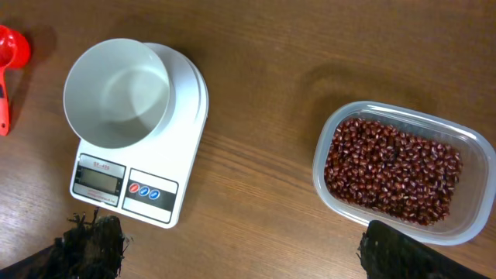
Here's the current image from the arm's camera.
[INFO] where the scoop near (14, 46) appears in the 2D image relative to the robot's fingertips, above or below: above
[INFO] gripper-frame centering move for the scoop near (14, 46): left by 328 mm, up by 44 mm
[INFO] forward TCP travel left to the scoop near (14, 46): 300 mm
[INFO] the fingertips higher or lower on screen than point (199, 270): higher
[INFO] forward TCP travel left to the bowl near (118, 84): 238 mm
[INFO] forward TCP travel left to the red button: 193 mm
